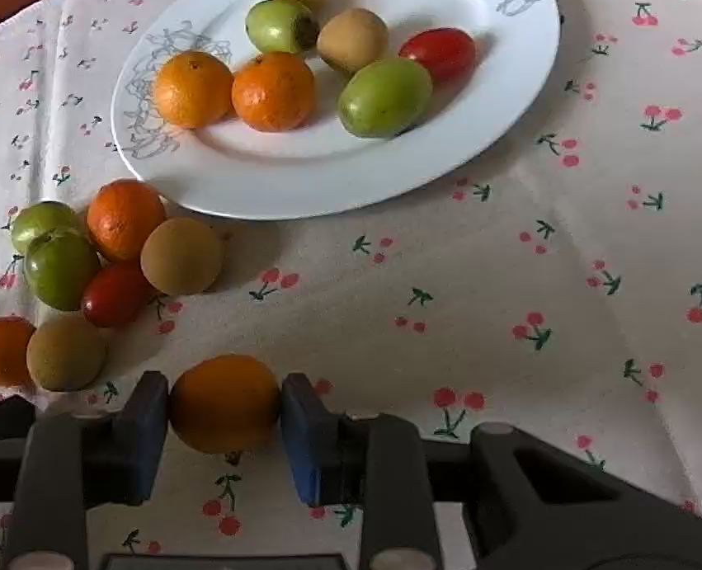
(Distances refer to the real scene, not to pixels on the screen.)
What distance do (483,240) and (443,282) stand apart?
0.02 meters

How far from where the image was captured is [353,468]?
9.9cm

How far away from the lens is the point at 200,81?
23.4 cm

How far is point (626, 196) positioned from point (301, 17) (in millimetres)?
152

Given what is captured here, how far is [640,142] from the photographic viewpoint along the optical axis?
20.0 centimetres

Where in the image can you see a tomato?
(113,294)

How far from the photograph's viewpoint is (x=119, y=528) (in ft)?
0.56

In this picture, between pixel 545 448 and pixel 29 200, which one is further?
pixel 29 200

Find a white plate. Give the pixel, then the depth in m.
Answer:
(470,117), 0.212 m

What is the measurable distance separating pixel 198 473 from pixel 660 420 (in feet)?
0.45

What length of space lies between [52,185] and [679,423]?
0.28m

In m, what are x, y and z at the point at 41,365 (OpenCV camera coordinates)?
(-0.104, 0.029, 0.189)

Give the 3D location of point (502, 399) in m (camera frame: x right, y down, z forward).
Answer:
(0.043, 0.032, 0.168)

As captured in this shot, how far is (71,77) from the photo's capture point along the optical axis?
12.33 inches

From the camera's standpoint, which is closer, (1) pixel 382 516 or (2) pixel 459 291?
(1) pixel 382 516

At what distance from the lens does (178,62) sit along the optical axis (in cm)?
23.5

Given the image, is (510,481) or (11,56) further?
(11,56)

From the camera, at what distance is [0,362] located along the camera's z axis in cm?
19.5

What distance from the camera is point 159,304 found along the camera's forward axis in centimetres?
21.6
